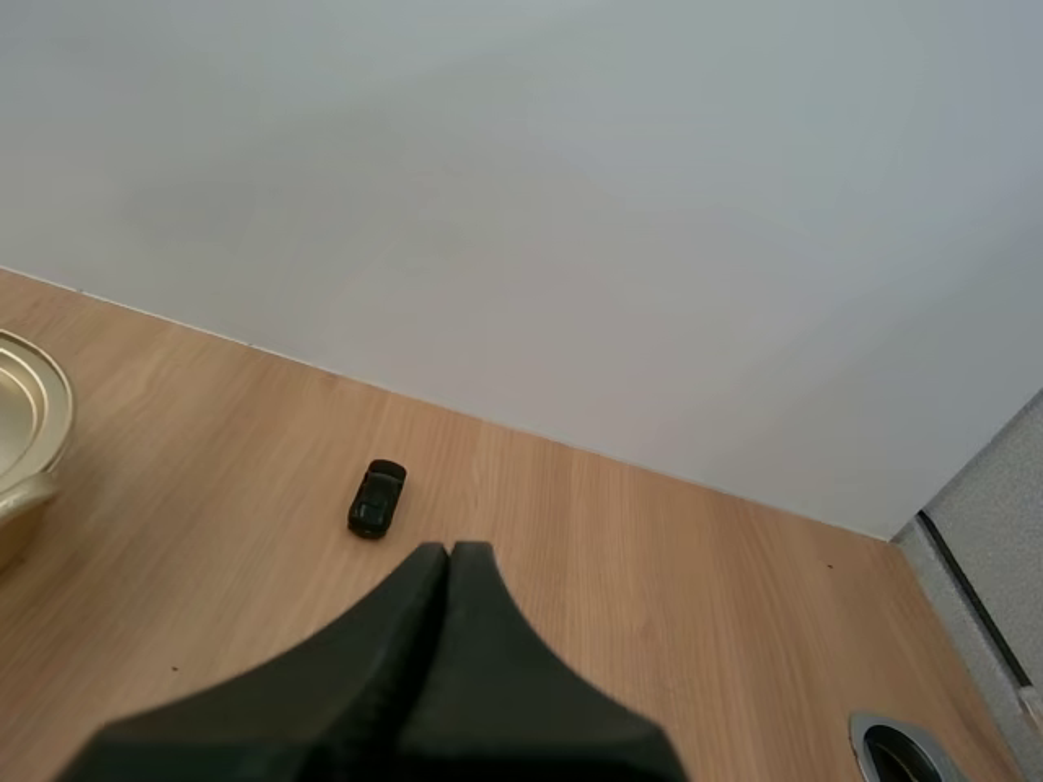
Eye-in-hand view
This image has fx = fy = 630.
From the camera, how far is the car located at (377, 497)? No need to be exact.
About 42 centimetres.
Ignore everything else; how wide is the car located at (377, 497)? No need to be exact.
About 3 centimetres.
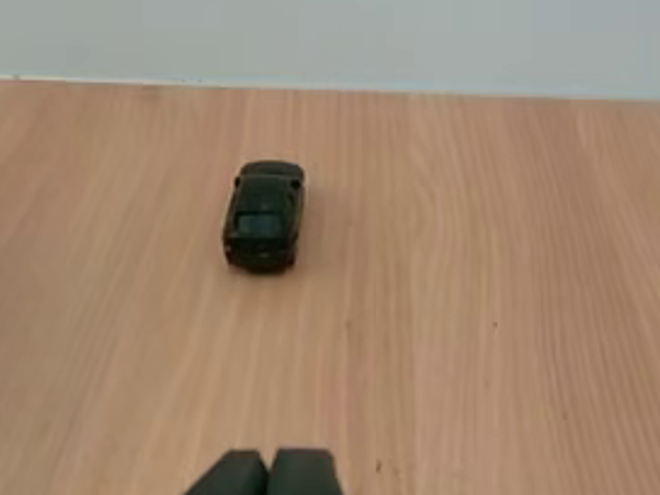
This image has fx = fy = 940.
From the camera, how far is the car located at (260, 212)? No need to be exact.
About 36 centimetres.
